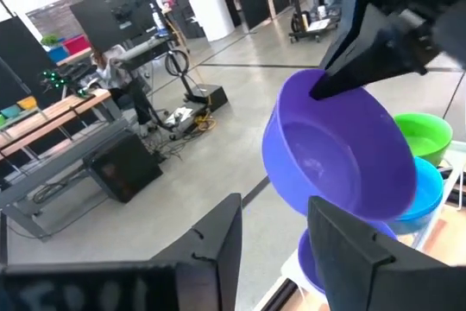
**What left-right shift would put the TCP in line with the held bowl seen at 344,160?
[1] 0.069 m left
[2] 0.069 m right**
2

